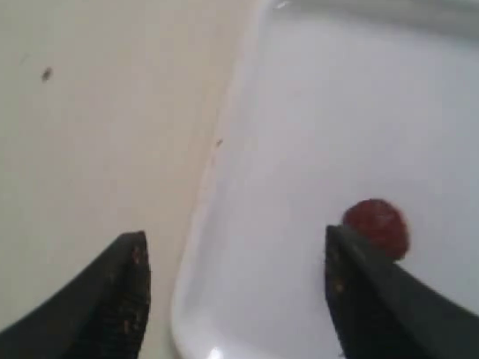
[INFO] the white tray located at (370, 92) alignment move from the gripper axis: Right by 2.4 in, up by 1.0 in.
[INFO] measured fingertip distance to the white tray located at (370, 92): 4.3 in.
